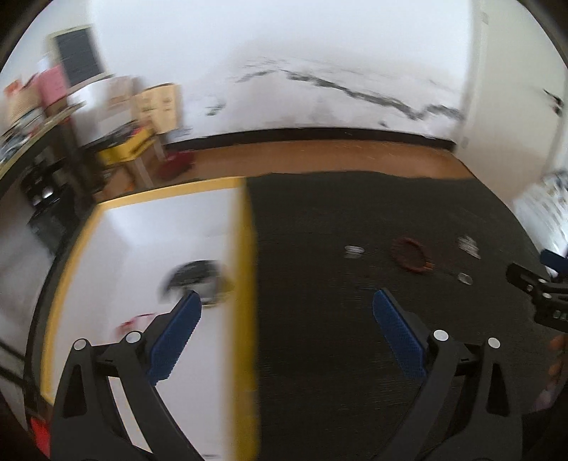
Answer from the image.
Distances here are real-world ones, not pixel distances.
Could you work out the distance between the spot at pixel 410,142 and the spot at pixel 229,78?

1439 millimetres

Could you work out the distance between the spot at pixel 150,288 and the spot at pixel 369,56?

1612 millimetres

Could you work out the distance between the spot at pixel 242,84 and the spot at pixel 307,66?

439 millimetres

